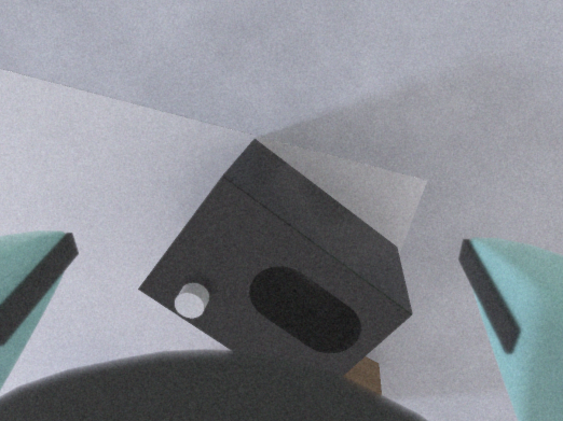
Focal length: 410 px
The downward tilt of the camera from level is 64°.
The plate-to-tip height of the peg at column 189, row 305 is 0.008 meters.
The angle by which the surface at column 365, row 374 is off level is 90°.
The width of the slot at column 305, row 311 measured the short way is 0.032 meters.
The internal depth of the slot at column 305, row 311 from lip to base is 0.027 meters.
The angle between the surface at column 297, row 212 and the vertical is 0°.
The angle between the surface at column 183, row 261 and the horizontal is 0°.
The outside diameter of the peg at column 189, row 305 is 0.014 meters.
